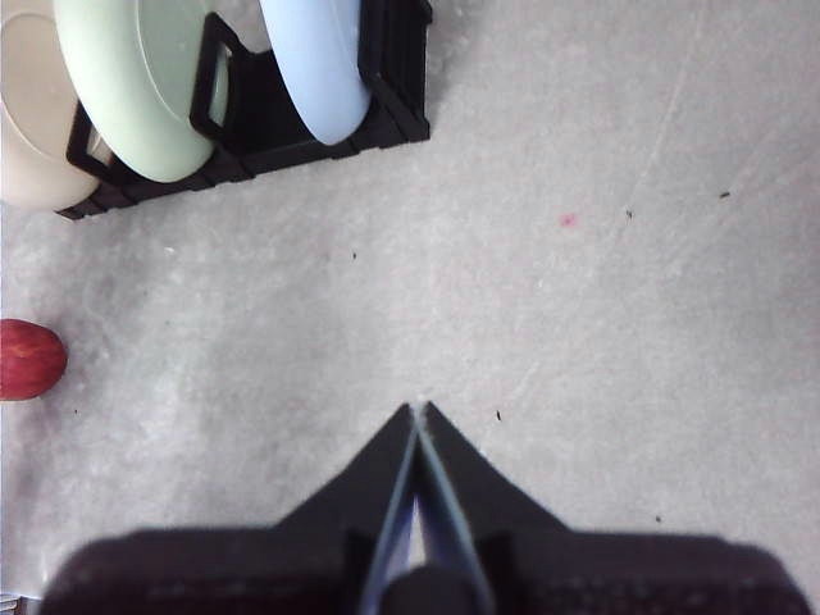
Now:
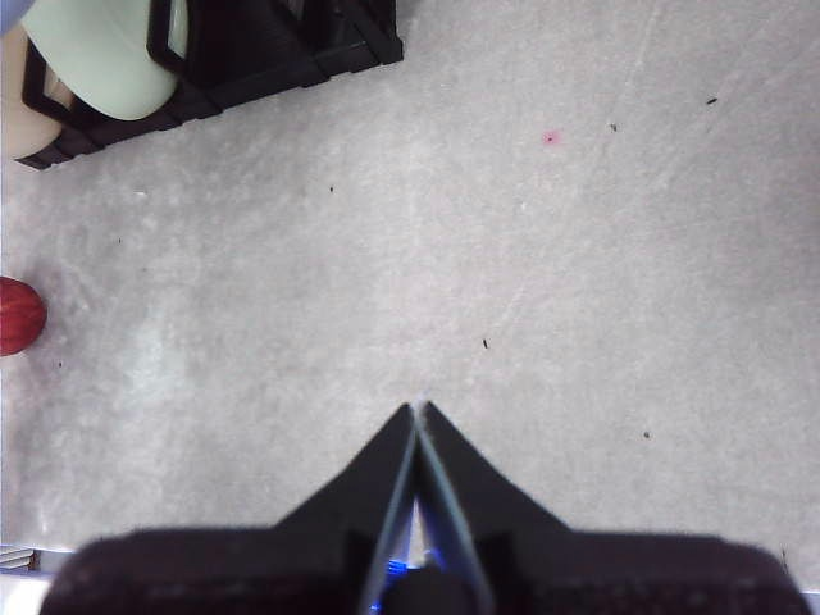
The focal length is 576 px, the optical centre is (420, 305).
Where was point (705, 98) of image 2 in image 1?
[718, 191]
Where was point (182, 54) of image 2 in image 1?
[221, 123]
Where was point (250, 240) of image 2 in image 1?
[273, 300]
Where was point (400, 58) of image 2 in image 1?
[426, 137]
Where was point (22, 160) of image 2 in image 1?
[59, 212]
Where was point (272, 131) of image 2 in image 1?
[301, 197]
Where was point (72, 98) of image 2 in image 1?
[112, 156]
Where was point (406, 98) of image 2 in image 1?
[431, 174]
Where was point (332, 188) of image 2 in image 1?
[355, 255]
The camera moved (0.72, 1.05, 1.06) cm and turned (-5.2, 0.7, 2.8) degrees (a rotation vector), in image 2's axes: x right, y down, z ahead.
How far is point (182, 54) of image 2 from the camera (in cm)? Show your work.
Same point in image 1: (221, 123)
Lens distortion: small
Without the rotation = (221, 123) rotated by (5.2, -0.7, -2.8) degrees = (196, 73)
Disparity in y = 73 - 54 = 19 px
Pixels from centre = 73 - 305 = -232 px
Depth = (focal length * move down - pixels from centre * move ahead) / disparity = (576 * 1.05 - (-232) * 1.06) / 19 = (604.8 - (-245.92)) / 19 = 850.72 / 19 = 44.8 cm
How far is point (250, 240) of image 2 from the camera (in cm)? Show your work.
Same point in image 1: (273, 300)
Lens distortion: small
Without the rotation = (273, 300) rotated by (5.2, -0.7, -2.8) degrees = (263, 255)
Disparity in y = 255 - 240 = 15 px
Pixels from centre = 255 - 305 = -50 px
Depth = (focal length * move down - pixels from centre * move ahead) / disparity = (576 * 1.05 - (-50) * 1.06) / 15 = (604.8 - (-53)) / 15 = 657.8 / 15 = 43.9 cm
